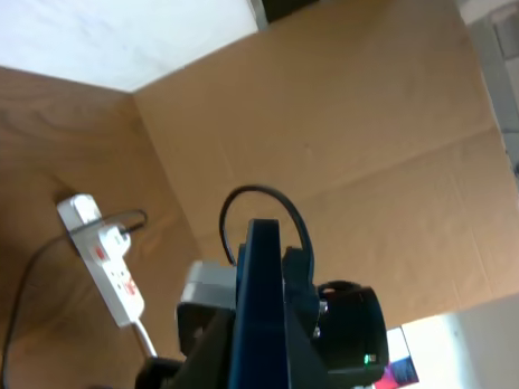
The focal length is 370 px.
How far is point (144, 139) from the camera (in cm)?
89.4
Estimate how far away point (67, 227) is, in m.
0.52
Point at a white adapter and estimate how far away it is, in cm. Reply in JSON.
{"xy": [101, 242], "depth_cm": 49.9}
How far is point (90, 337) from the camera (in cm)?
48.5
